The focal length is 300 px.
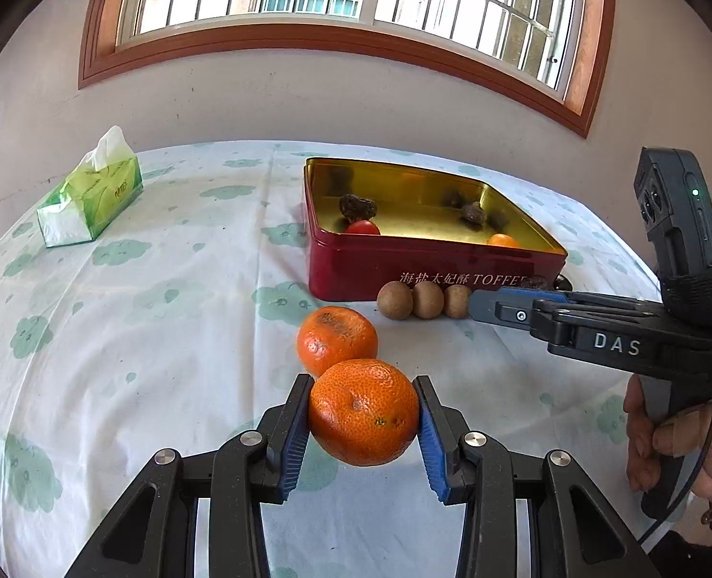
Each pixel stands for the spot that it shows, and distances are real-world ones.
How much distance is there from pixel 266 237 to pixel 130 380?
16.7cm

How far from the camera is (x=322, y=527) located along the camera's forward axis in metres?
0.094

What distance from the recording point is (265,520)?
0.092m

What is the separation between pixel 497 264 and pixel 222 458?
0.216 meters

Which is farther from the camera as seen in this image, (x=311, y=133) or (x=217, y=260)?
(x=311, y=133)

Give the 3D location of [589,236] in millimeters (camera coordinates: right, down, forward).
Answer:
(494, -120, 476)

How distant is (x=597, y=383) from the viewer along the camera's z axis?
17.5 cm

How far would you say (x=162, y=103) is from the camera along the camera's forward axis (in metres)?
0.500

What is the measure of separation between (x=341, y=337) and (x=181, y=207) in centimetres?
26.8

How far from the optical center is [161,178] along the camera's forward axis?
1.155 feet

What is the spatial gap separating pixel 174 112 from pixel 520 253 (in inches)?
30.41

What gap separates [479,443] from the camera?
0.073m

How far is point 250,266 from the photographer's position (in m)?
0.220

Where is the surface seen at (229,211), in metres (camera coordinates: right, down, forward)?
(-0.134, -0.083, 0.286)

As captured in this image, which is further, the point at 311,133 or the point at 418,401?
the point at 311,133

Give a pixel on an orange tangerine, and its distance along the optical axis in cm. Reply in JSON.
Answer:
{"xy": [363, 411], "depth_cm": 9.2}

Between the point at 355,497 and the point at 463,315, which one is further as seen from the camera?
the point at 463,315

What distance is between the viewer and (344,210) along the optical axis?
0.938 ft
